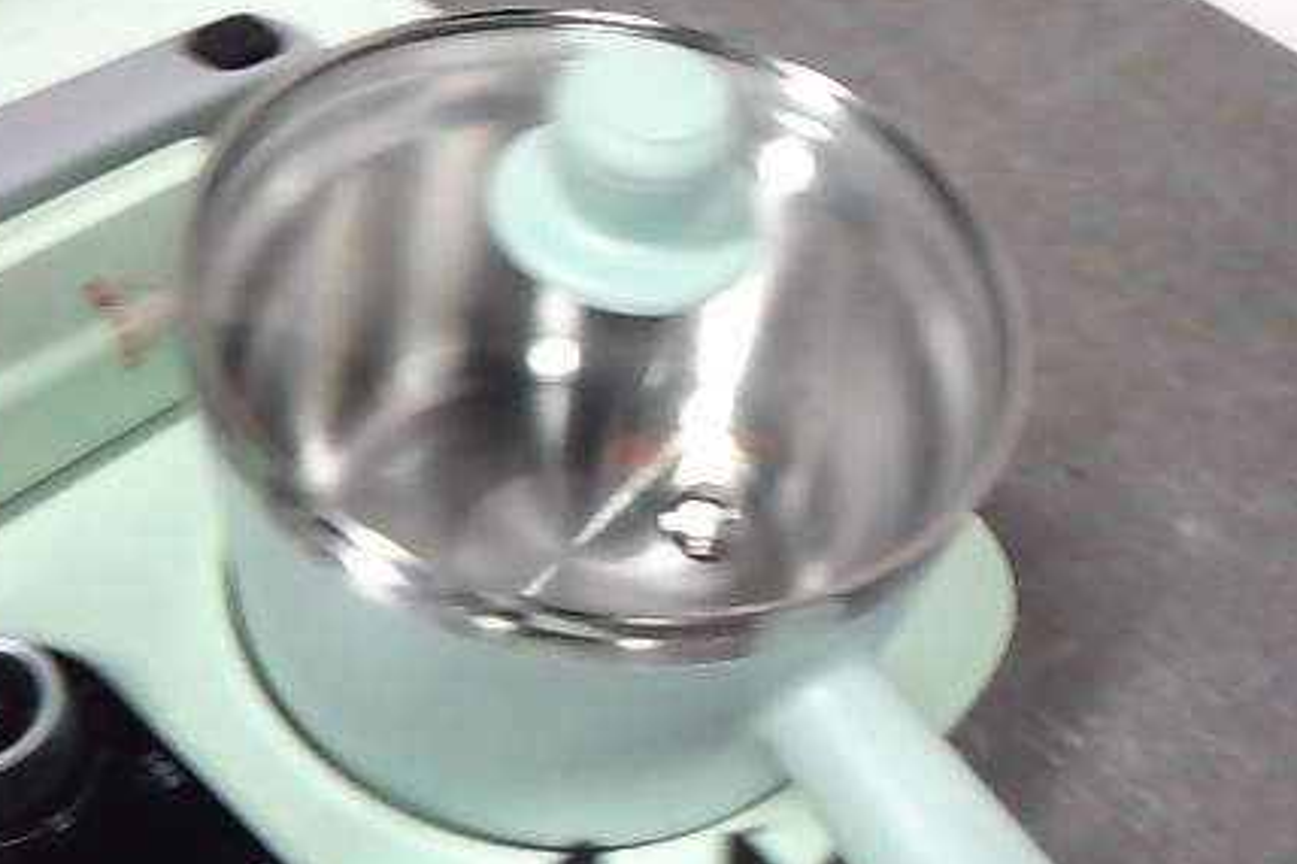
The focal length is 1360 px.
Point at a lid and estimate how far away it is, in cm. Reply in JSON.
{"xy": [507, 410], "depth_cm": 30.3}
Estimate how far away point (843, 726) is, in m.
0.242
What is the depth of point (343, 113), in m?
0.282
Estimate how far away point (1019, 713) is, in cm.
39.1
